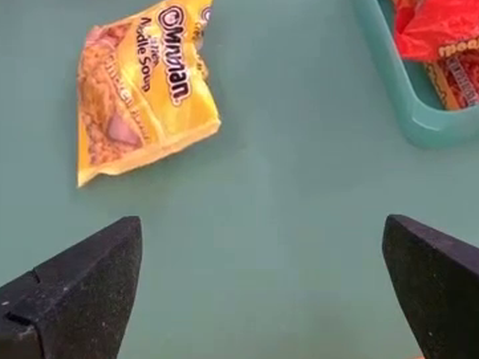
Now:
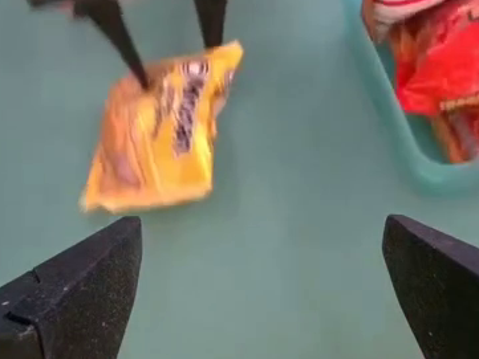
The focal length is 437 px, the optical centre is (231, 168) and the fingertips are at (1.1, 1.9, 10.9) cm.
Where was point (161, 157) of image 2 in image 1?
[160, 107]
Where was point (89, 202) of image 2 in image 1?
[83, 173]
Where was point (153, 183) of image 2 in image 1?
[156, 136]
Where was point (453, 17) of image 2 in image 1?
out of view
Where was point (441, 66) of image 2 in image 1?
[441, 10]
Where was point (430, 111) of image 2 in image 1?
[429, 57]
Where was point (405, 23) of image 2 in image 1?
out of view
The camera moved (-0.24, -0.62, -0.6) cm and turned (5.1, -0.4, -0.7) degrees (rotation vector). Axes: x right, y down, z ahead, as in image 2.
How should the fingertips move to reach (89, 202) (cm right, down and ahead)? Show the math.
Same point in image 1: (83, 173)
Lens distortion: small
With the camera's turn undone = (83, 173) rotated by (-5.1, 0.4, 0.7) degrees = (85, 210)
Shift in y = 210 - 202 = 8 px, too small to triangulate
Depth by eye ≈ 33.6 cm
Right of the camera = (x - centre x) · depth / focal length = (89 - 231) · 33.6 / 437 = -10.9 cm
Down from the camera = (y - centre y) · depth / focal length = (202 - 168) · 33.6 / 437 = 2.6 cm
From the fingertips = (right, down, depth) - fingertips = (-10.9, 2.6, 33.6) - (1.1, 1.9, 10.9) = (-12.0, 0.7, 22.7) cm
Is that point where the fingertips would close? no
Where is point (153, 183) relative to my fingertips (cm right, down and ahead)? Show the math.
Same point in image 1: (156, 136)
Lens distortion: small
With the camera's turn undone = (156, 136) rotated by (-5.1, 0.4, 0.7) degrees = (159, 174)
Shift in y = 174 - 183 = -9 px, too small to triangulate
Depth by eye ≈ 31.2 cm
Right of the camera = (x - centre x) · depth / focal length = (153 - 231) · 31.2 / 437 = -5.6 cm
Down from the camera = (y - centre y) · depth / focal length = (183 - 168) · 31.2 / 437 = 1.1 cm
From the fingertips = (right, down, depth) - fingertips = (-5.6, 1.1, 31.2) - (1.1, 1.9, 10.9) = (-6.7, -0.8, 20.3) cm
Is that point where the fingertips would close? no
